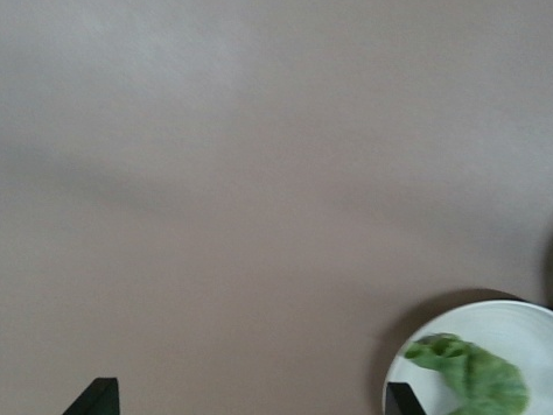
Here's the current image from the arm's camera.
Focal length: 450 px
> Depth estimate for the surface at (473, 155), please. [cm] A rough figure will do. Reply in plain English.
The estimated depth of the surface at (473, 155) from the camera is 40 cm.
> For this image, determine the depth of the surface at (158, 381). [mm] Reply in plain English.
The camera is separated from the surface at (158, 381) by 463 mm.
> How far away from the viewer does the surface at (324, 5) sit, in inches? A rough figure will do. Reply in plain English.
Seen from the camera, the surface at (324, 5) lies at a depth of 15 in.
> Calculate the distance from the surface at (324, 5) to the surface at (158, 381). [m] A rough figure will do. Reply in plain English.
Straight-line distance, the surface at (324, 5) to the surface at (158, 381): 0.40 m.
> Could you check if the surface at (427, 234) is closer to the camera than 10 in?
no
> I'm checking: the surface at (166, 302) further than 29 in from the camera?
no
